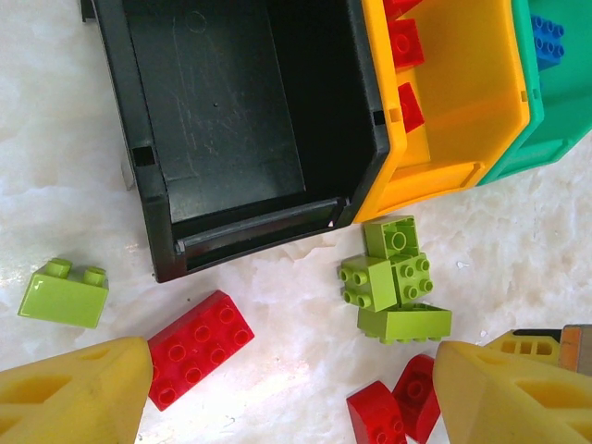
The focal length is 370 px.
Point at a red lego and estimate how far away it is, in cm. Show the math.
Location: (213, 330)
Endpoints: (171, 324), (209, 372)
Size in the image = √((209 - 171)² + (372 - 324)²) = 61 px
Physical size ≈ 3.4 cm
Depth = focal length · physical size / size in the image = 370 · 3.4 / 61 = 20.6 cm
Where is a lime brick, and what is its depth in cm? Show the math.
Location: (366, 277)
Endpoints: (363, 256), (372, 311)
Size in the image = √((372 - 363)² + (311 - 256)²) = 56 px
Physical size ≈ 3.9 cm
Depth = focal length · physical size / size in the image = 370 · 3.9 / 56 = 25.8 cm
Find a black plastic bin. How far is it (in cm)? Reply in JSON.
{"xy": [252, 115], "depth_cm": 23.2}
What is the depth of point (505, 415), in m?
0.065
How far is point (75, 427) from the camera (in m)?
0.063
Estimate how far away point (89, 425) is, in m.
0.067
